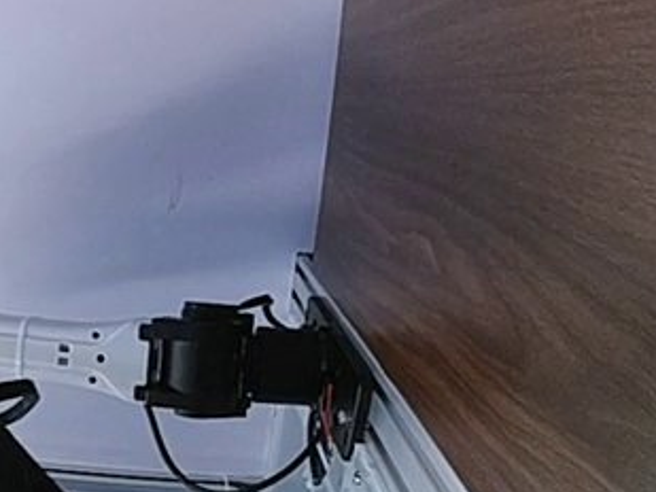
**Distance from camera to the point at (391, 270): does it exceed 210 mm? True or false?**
True.

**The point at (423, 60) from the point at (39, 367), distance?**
Around 35.4 cm, point to point.

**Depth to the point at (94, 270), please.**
Close to 74.5 cm.

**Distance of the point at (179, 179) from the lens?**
The camera is 73.7 cm from the point at (179, 179).

